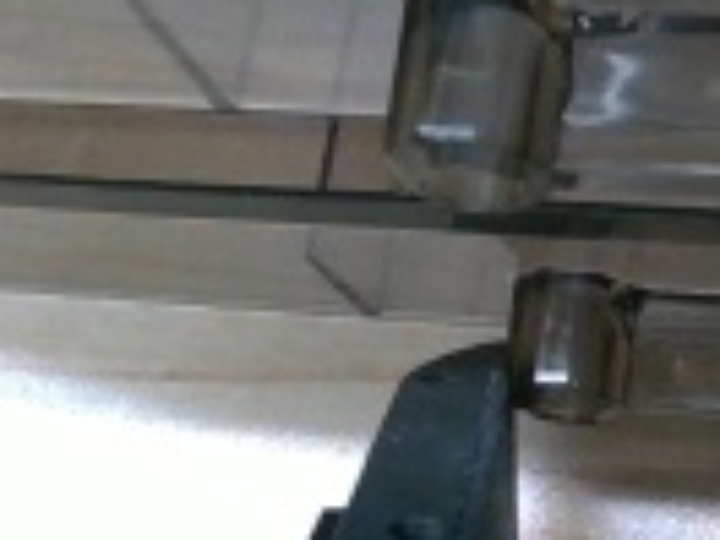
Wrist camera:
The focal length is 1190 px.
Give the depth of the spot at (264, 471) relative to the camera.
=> 125mm
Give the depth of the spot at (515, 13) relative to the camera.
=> 67mm
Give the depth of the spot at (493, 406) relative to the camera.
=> 82mm
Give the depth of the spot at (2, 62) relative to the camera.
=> 76mm
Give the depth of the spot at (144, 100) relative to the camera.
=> 77mm
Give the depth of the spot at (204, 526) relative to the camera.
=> 125mm
